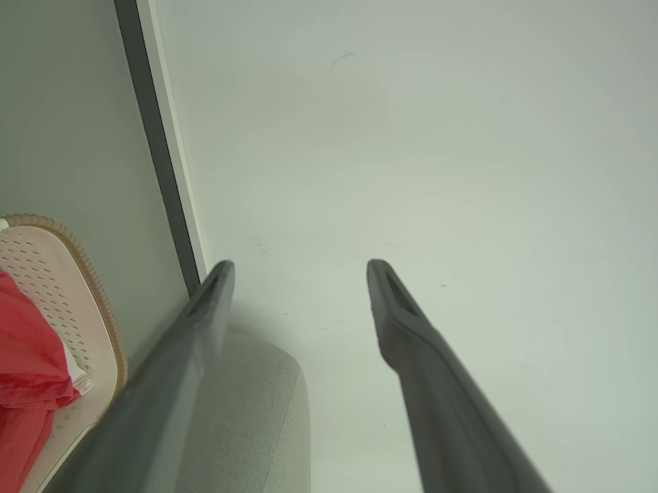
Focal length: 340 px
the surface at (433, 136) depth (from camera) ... 54.8 cm
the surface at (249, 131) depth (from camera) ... 57.4 cm
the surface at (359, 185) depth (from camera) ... 60.6 cm
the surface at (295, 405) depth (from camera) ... 66.4 cm
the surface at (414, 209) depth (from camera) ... 62.2 cm
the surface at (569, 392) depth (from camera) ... 83.5 cm
